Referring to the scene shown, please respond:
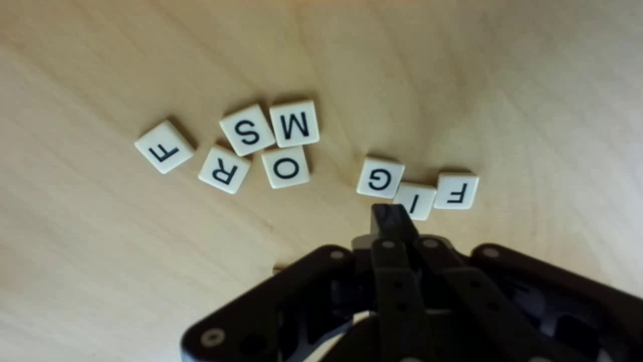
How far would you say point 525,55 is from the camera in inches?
5.81

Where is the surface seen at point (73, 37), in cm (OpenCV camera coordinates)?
(-9.5, -5.6, 14.0)

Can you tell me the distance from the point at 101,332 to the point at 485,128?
0.798 ft

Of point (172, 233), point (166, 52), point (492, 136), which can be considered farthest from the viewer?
point (172, 233)

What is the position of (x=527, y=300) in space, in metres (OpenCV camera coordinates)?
(0.061, 0.035, 0.111)

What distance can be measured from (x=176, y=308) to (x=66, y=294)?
6.0 centimetres

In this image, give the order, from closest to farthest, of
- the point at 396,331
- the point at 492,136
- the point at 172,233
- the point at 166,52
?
1. the point at 396,331
2. the point at 166,52
3. the point at 492,136
4. the point at 172,233

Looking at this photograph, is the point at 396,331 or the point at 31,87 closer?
the point at 396,331

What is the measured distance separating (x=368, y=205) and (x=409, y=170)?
0.087ft

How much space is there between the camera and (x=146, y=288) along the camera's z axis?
0.676 feet

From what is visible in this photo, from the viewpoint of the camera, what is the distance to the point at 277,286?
104 millimetres

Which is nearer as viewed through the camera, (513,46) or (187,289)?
(513,46)

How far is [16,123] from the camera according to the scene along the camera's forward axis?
6.16 inches

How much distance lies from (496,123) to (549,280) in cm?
7.9

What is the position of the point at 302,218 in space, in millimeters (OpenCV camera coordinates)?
(-11, 18, 185)

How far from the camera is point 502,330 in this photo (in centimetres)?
7.9

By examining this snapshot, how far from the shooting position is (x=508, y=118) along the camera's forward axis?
6.34 inches

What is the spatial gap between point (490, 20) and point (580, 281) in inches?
3.85

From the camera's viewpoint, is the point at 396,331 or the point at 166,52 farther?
the point at 166,52

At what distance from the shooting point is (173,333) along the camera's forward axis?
0.740 feet

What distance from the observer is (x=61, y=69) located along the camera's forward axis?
0.146 meters

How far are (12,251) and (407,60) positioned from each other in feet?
0.711

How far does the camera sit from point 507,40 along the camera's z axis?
0.145 meters
